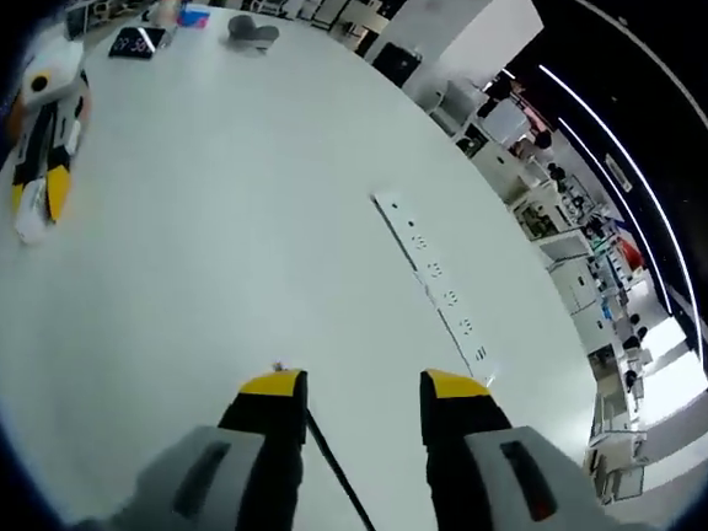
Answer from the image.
Between the spot at pixel (370, 302) and the spot at pixel (468, 140), how much farther out is the latter, in meters? Round it.
Close to 1.82 m.
In this picture, how far from the camera is the spot at pixel (557, 241), in meters? Round it.
That's 1.13 m.
Check whether the spot at pixel (387, 479) lies at a greater depth than the spot at pixel (330, 280). Write 1 for yes and 0 for no.
0
Hey, which is nearer the camera, the spot at pixel (314, 398) or the spot at pixel (504, 151)?
Looks like the spot at pixel (314, 398).
How far from the spot at pixel (314, 398) is the spot at pixel (557, 241), in meters? Round it.
That's roughly 1.54 m.
Please estimate how far the spot at pixel (504, 151) lies from the spot at pixel (330, 280). [meters] Round it.
It comes to 2.40 m.
The spot at pixel (387, 479) to the spot at pixel (370, 302), how far, in meters? Round it.
I'd say 0.17 m.
